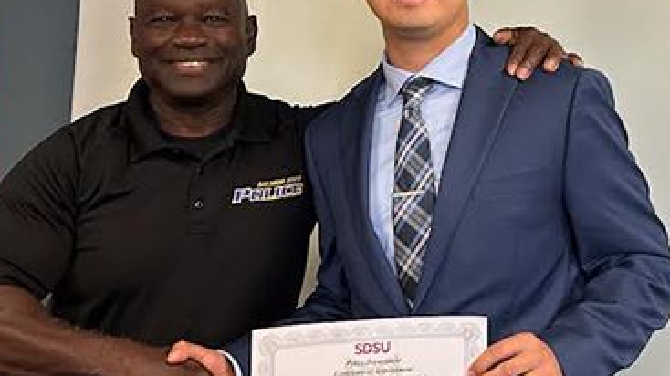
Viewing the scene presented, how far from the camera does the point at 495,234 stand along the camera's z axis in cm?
134

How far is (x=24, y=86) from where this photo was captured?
2358mm

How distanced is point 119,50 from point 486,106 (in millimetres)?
1042

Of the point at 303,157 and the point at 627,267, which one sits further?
the point at 303,157

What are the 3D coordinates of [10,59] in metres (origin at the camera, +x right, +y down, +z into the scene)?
(-0.72, -0.28, 2.37)

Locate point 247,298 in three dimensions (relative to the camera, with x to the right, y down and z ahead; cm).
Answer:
(-13, 17, 158)

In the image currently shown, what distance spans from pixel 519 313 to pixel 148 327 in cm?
56

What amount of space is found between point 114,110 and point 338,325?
0.61m

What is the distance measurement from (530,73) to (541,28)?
0.48 meters

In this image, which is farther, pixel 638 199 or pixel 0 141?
pixel 0 141

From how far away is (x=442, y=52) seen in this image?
4.79 ft

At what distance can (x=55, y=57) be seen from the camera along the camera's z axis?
234 cm

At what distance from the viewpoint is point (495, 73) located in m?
1.42

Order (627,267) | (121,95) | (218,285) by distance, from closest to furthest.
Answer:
1. (627,267)
2. (218,285)
3. (121,95)

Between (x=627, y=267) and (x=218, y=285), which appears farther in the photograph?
(x=218, y=285)

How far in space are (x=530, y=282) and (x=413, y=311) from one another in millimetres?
158

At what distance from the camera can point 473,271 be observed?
1336 millimetres

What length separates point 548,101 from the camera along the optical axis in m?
1.38

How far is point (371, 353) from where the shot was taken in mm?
1271

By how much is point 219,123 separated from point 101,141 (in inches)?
7.1

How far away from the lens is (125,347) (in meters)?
1.47

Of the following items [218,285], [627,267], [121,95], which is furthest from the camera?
[121,95]

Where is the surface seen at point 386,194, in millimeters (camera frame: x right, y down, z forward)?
(70, 9, 1442)
